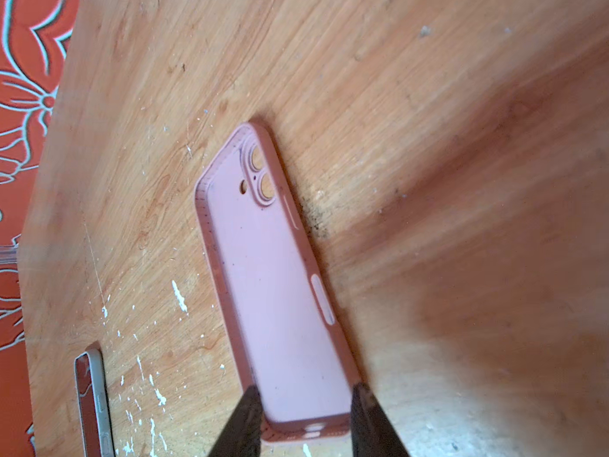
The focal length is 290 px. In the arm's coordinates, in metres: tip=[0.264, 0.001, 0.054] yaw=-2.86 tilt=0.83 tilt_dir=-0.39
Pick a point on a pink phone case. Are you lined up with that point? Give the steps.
Pink phone case: pixel (279, 286)
Spot straight below the gripper: (365, 358)
Error right in the picture ≈ -0.048 m
Error up in the picture ≈ 0.023 m
Picture right, in the arm's axes = (cos(yaw), sin(yaw)) = (cos(-2.86), sin(-2.86)) = (-0.961, -0.278)
Picture up, in the arm's axes = (-sin(yaw), cos(yaw)) = (0.278, -0.961)
Move = error right × picture right + error up × picture up = -0.048 × (-0.961, -0.278) + 0.023 × (0.278, -0.961) = (0.053, -0.009) m
Target = tip + move = (0.264, 0.001) + (0.053, -0.009) = (0.317, -0.008) m
Length of the move = √(0.053² + (-0.009)²) = 0.054 m
Lined up (within 0.02 m)? 0.054 ≥ 0.02, so no
